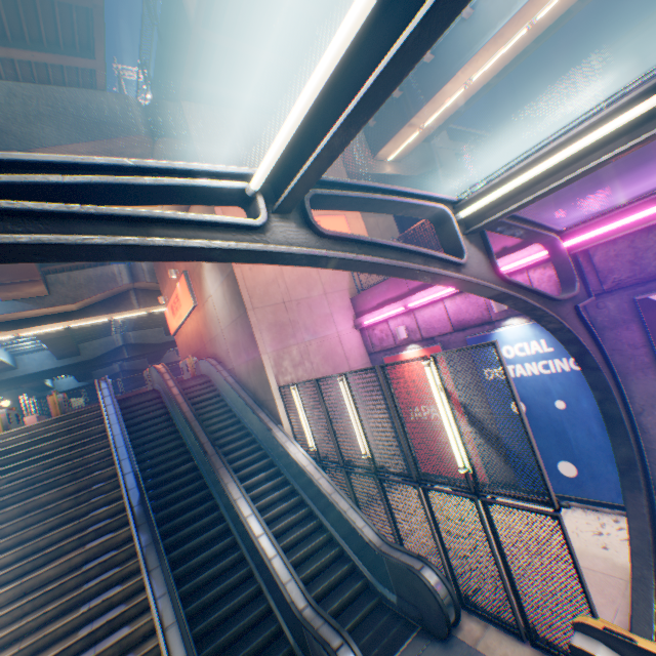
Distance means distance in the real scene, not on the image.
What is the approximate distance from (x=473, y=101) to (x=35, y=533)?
24.0 m

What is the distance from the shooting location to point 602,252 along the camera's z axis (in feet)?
21.5

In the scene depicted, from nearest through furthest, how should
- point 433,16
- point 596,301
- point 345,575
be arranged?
point 433,16, point 596,301, point 345,575

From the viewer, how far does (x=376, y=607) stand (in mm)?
6918

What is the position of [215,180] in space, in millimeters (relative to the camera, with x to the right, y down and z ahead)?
(-892, -1169, 2607)

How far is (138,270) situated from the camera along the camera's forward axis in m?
22.5

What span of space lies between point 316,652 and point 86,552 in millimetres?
5455

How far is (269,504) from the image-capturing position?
8961 mm

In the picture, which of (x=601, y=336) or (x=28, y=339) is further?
(x=28, y=339)

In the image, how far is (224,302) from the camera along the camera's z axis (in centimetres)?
1217

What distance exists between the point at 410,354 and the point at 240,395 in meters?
6.12

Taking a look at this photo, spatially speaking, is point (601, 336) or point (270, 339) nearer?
point (601, 336)

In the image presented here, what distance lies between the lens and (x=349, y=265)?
3.35 m

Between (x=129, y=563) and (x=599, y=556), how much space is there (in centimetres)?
957

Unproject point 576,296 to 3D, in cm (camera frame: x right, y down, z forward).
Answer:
(462, -58, 610)

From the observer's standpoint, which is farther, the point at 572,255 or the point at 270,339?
the point at 270,339

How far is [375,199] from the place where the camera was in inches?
141

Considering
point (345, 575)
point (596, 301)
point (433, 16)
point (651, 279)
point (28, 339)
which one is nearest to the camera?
point (433, 16)

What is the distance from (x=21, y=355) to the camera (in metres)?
34.7

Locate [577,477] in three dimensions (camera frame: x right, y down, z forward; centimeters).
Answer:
(589, 352, 774)

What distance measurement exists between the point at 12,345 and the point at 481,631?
40965 mm

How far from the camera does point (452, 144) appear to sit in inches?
1330

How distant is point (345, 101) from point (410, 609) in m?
8.12
